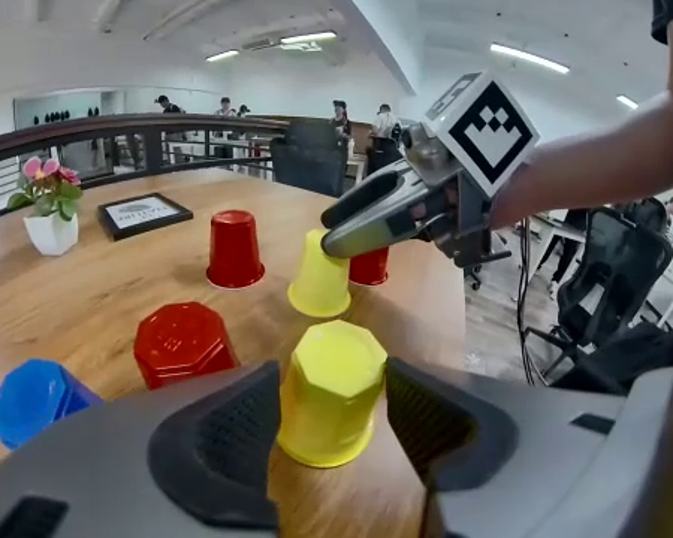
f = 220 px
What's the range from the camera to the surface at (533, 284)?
2.125 meters
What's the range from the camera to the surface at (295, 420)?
0.113 meters
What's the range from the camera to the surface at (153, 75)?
2.866 meters
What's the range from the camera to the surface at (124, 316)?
0.175 meters
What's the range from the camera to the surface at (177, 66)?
3.166 meters
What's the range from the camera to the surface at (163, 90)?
3.233 meters
